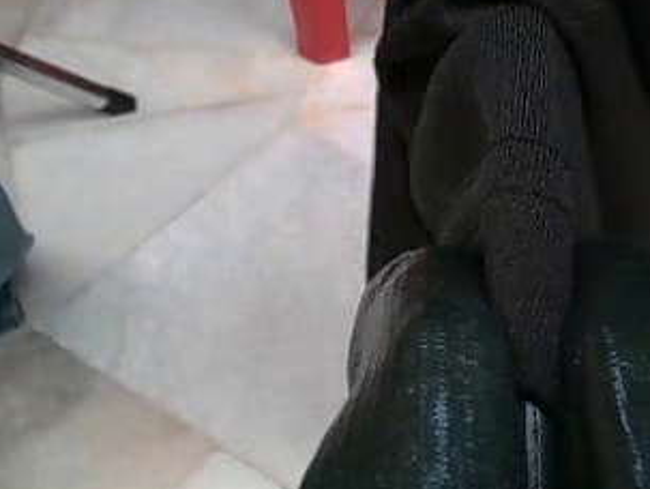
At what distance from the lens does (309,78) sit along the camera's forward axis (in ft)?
3.024

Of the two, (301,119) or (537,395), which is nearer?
(537,395)

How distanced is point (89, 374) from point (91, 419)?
43 mm

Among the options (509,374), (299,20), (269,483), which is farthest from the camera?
(299,20)

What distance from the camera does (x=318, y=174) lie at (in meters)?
0.869

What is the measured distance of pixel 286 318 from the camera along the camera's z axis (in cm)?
80.6

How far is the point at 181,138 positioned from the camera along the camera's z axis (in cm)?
91.6

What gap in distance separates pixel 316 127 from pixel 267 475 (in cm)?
35.1

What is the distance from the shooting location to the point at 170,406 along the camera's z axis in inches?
31.04

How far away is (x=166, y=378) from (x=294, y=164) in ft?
0.796

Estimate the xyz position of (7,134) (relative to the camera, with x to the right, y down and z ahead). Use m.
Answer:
(-0.331, -0.116, 0.956)

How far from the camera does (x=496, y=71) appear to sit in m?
0.099

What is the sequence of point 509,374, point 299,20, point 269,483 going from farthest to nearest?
point 299,20 > point 269,483 > point 509,374

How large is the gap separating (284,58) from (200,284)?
26.7cm

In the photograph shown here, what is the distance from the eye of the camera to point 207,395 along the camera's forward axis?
78.6cm

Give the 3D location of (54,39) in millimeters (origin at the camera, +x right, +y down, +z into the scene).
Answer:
(-297, -228, 1000)

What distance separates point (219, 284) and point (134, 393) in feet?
0.405

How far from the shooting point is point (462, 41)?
112 millimetres

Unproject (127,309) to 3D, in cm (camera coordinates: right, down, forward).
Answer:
(-18.2, 6.1, 83.9)

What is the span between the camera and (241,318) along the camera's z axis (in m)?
0.814

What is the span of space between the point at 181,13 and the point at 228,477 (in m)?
0.520

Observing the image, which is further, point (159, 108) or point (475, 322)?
point (159, 108)
